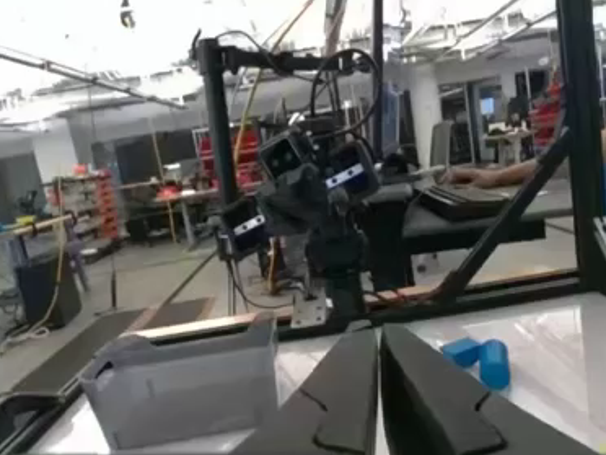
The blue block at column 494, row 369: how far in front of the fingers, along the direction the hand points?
28.0 cm

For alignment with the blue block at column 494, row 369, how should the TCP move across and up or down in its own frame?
12.4 cm right; 18.4 cm down

